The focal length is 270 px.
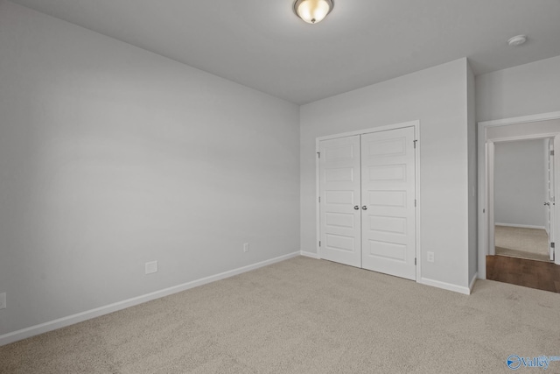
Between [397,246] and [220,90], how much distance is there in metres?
3.20

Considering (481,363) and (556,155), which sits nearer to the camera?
(481,363)

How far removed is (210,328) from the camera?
7.81 feet

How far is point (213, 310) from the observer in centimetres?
271

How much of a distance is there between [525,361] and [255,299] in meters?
2.25

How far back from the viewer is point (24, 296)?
223 cm

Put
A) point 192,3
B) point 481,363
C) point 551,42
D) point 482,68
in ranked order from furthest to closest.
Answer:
point 482,68, point 551,42, point 192,3, point 481,363

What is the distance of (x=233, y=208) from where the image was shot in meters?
3.79

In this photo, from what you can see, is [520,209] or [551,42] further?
[520,209]

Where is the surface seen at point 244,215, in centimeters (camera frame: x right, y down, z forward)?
(-52, 42, 394)

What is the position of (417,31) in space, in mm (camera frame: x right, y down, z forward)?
(1321, -1493, 2596)

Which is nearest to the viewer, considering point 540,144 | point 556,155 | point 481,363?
point 481,363

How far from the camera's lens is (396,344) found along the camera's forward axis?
2113 mm

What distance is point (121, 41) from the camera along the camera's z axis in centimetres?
277

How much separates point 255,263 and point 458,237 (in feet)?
8.83

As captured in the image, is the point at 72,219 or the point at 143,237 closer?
the point at 72,219

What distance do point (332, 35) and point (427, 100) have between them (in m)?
1.59

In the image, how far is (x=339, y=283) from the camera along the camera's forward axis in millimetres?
3434

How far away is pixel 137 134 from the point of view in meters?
2.88

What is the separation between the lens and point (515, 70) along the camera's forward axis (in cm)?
336

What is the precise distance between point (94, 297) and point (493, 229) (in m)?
5.92

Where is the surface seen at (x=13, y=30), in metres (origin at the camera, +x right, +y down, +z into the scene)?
(-2.16, -1.27, 2.19)

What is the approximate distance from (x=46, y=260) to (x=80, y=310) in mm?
566
